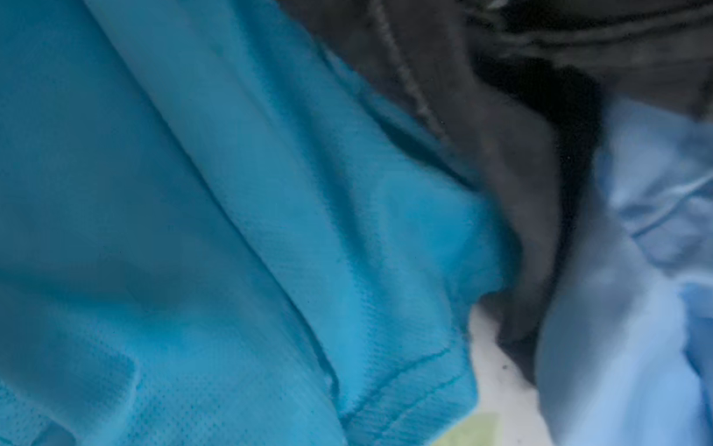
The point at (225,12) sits 12.9 cm from the camera.
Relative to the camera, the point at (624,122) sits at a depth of 15.3 cm.
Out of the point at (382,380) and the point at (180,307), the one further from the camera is the point at (382,380).
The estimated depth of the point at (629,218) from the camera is 14.8 cm.
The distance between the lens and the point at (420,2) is 11.1 cm.
